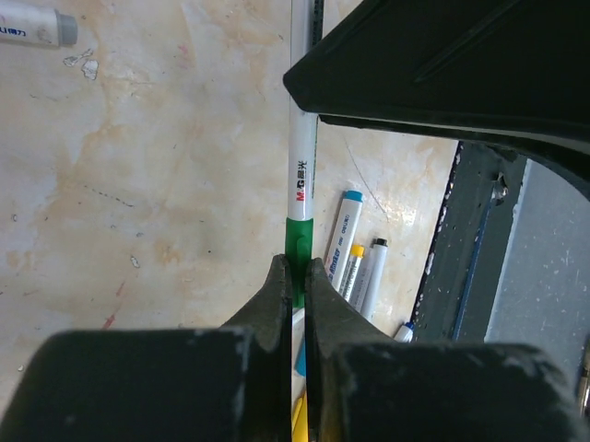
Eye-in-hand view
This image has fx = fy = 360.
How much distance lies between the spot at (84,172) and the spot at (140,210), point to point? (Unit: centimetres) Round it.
Roughly 3 cm.

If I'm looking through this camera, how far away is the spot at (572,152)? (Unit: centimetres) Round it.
Roughly 12 cm.

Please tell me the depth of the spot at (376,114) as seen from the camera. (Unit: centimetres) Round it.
Roughly 10 cm.

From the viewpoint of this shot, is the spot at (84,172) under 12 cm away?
No.

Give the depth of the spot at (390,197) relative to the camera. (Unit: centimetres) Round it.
Roughly 27 cm.

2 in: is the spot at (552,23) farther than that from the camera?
Yes.

